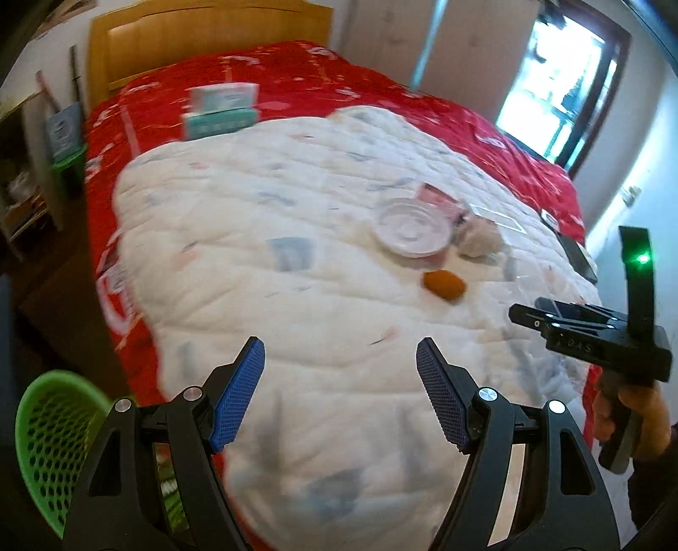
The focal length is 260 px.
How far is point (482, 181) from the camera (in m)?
0.520
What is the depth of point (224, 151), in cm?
34.6
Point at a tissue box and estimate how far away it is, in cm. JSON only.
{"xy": [227, 96], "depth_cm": 38.8}
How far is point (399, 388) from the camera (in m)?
0.168
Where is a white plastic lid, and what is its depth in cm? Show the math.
Pixel: (410, 228)
Endpoints: (374, 219), (451, 238)
Apparent size = √((451 − 374)² + (238 − 219)²) = 79 px
True size ≈ 9.2 cm
Depth = focal length × true size ÷ apparent size = 260 × 9.2 ÷ 79 = 30.3 cm
